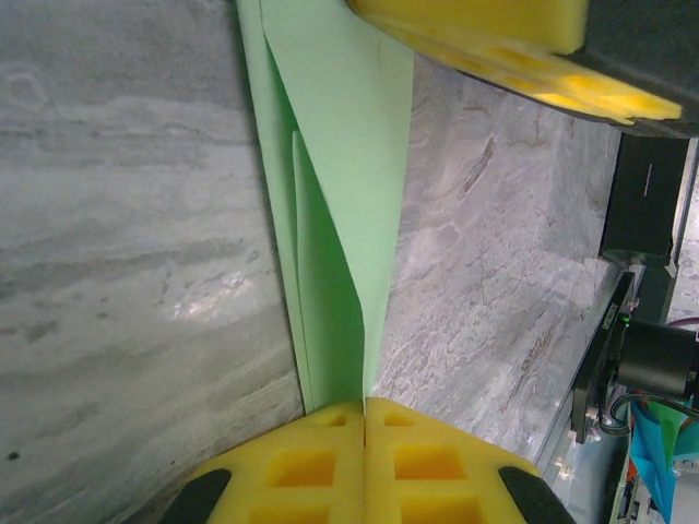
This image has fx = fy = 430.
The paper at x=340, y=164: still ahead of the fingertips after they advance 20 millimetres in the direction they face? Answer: no
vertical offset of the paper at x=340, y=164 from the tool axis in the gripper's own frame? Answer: up: 54 millimetres
